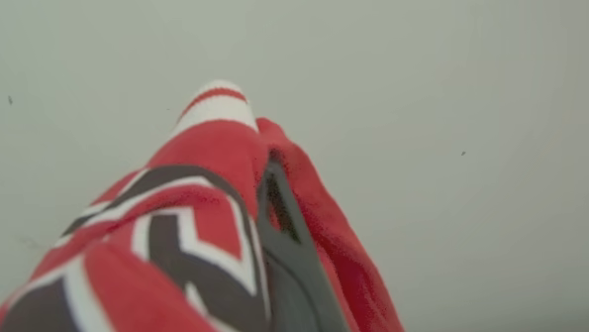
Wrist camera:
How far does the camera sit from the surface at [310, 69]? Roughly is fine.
Approximately 53 centimetres.
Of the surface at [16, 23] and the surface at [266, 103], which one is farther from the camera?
The surface at [266, 103].
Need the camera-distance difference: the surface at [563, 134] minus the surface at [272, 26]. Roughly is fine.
Approximately 15 centimetres.
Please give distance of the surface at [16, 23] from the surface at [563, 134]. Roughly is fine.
Approximately 66 centimetres.
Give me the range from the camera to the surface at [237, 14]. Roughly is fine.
Approximately 49 centimetres.
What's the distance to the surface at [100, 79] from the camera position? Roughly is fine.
Approximately 47 centimetres.
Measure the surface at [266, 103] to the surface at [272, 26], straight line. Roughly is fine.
Approximately 8 centimetres.
